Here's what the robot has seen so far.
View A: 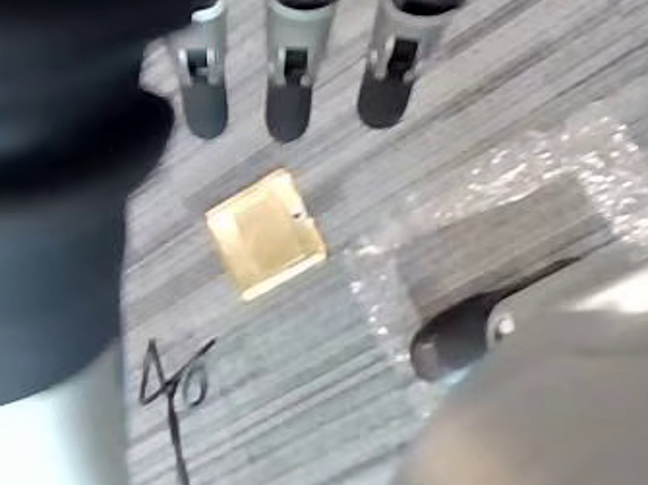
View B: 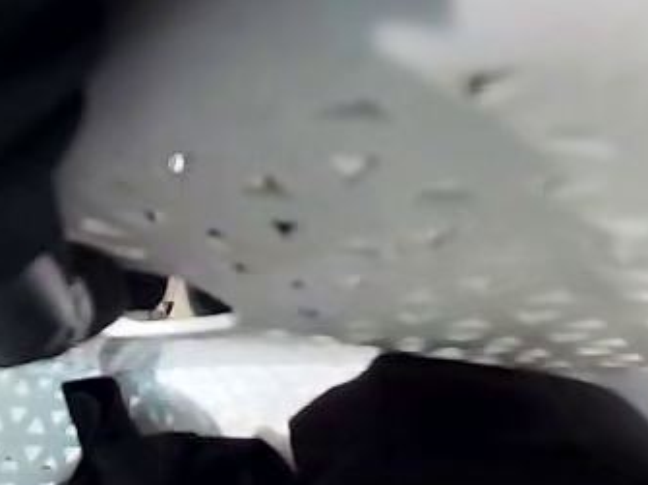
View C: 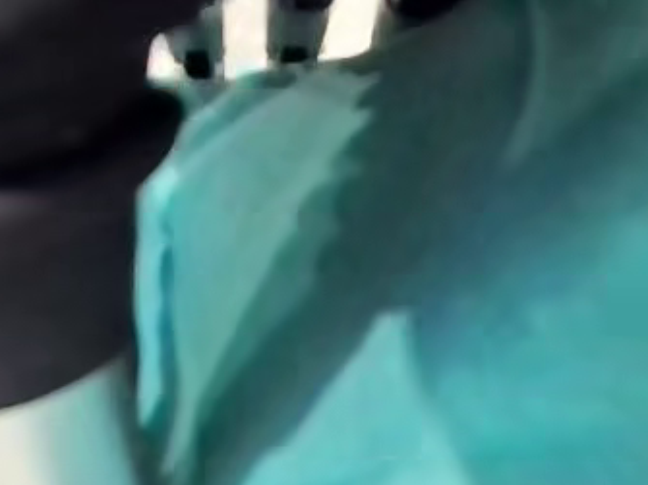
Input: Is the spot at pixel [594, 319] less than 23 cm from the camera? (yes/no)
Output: Yes
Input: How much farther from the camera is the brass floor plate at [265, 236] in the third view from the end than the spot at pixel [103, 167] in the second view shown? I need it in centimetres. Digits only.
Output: 56.7
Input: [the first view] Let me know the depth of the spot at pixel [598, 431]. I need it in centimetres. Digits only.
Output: 15.3
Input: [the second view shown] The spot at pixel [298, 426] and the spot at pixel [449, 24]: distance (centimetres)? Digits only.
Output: 13.9
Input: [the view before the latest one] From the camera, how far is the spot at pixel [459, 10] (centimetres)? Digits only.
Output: 5.9
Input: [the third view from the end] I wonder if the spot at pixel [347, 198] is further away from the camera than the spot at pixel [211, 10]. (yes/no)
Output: Yes
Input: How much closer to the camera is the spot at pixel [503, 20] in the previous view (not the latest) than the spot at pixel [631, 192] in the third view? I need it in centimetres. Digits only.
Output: 4.6
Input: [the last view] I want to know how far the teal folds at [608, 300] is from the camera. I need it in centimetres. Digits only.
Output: 10.2
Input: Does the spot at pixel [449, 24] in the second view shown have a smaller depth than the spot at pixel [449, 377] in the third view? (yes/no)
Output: Yes
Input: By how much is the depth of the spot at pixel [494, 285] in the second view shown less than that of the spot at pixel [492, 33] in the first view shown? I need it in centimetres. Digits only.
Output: 51.4
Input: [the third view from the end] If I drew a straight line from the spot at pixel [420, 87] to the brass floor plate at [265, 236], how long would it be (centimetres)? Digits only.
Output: 23.7
